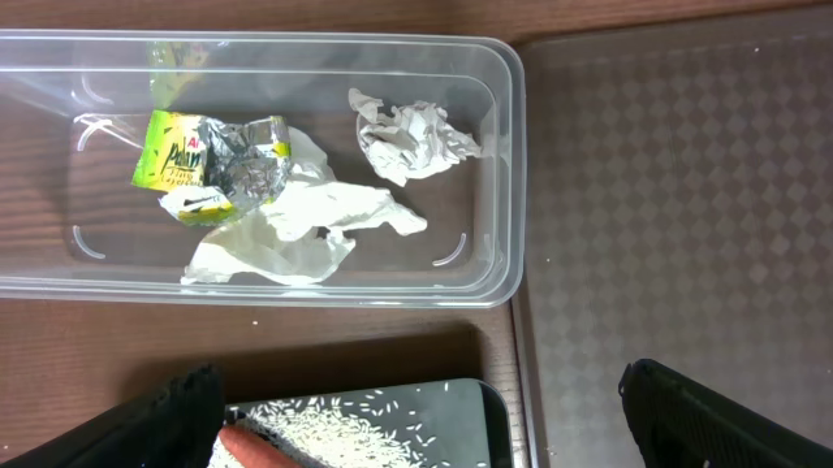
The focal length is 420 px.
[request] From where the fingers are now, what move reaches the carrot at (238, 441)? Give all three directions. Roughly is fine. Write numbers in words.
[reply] left: one hundred twenty-one millimetres, down: one hundred seventy-six millimetres and forward: one hundred twenty millimetres
